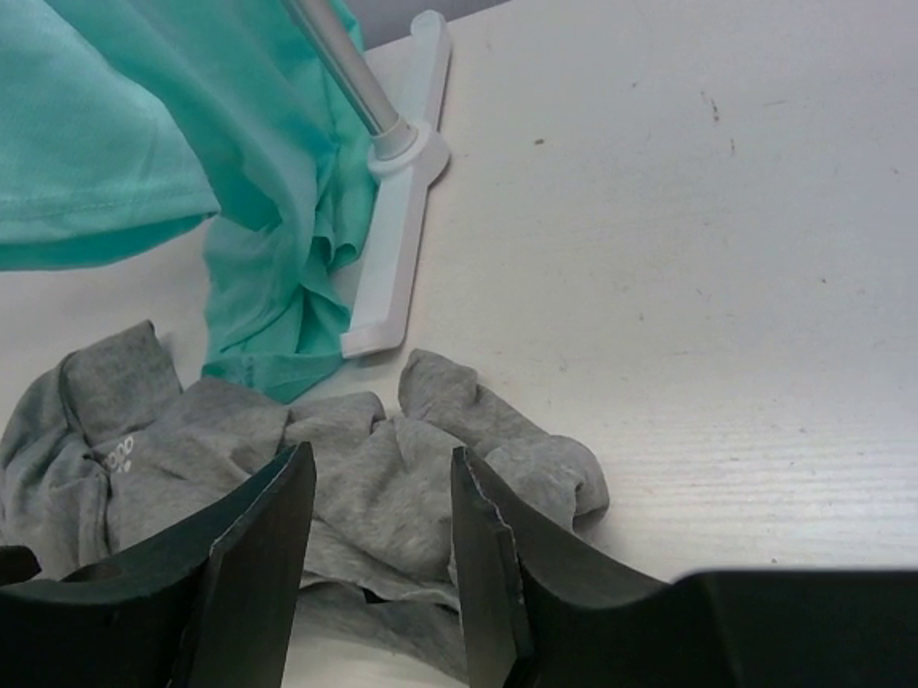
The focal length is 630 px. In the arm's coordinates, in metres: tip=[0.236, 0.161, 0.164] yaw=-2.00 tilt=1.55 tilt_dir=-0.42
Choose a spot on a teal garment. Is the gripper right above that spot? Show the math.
Teal garment: pixel (77, 132)
Going straight down, the gripper lands at: (549, 638)
Gap right in the image ≈ -0.101 m
Gap up in the image ≈ 0.136 m
Image right, in the arm's axes = (cos(yaw), sin(yaw)) = (cos(-2.00), sin(-2.00)) = (-0.416, -0.909)
Image up, in the arm's axes = (-sin(yaw), cos(yaw)) = (0.909, -0.416)
Move = gap right × image right + gap up × image up = -0.101 × (-0.416, -0.909) + 0.136 × (0.909, -0.416) = (0.166, 0.035) m
Target = tip + move = (0.236, 0.161) + (0.166, 0.035) = (0.402, 0.196) m
Length of the move = √(0.166² + 0.035²) = 0.170 m
Lined up (within 0.02 m)? 0.170 ≥ 0.02, so no
